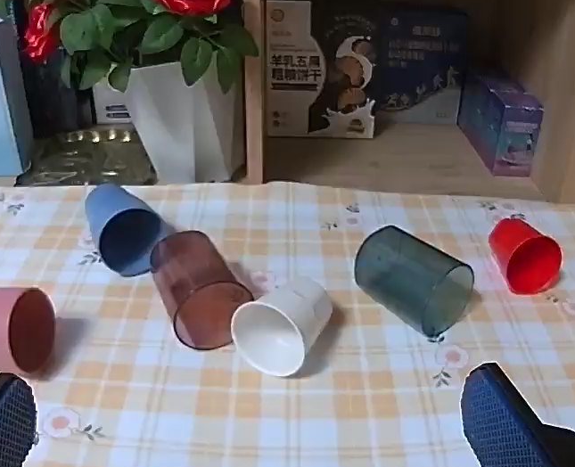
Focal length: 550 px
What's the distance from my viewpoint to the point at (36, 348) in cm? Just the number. 42
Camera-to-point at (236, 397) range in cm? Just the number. 41
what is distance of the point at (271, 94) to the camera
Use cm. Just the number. 84
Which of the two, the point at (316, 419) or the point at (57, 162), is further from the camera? point at (57, 162)
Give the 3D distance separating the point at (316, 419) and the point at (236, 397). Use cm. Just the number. 6
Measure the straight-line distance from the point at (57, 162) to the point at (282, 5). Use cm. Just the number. 41
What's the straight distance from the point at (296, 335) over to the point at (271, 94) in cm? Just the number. 49
